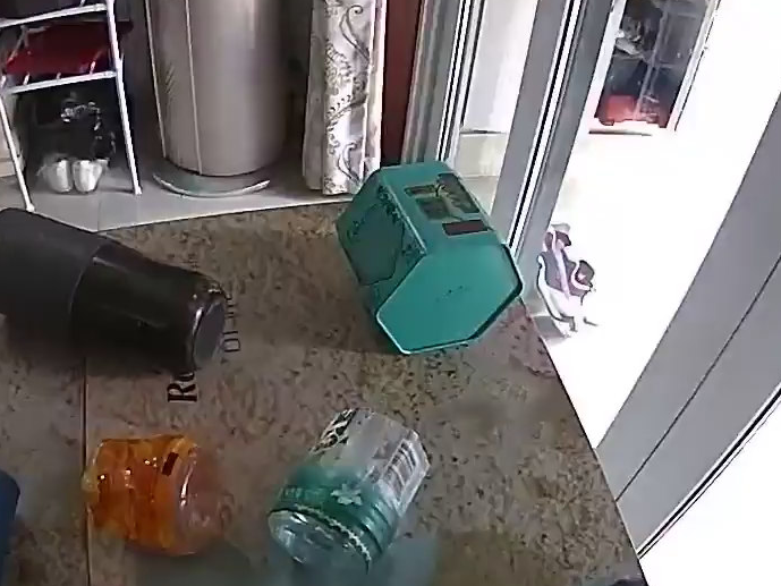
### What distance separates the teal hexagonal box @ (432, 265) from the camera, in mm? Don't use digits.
four hundred fifteen millimetres

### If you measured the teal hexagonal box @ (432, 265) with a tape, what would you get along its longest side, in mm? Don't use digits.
one hundred thirty-four millimetres

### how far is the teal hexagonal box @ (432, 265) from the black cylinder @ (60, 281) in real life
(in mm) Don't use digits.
two hundred thirty-seven millimetres

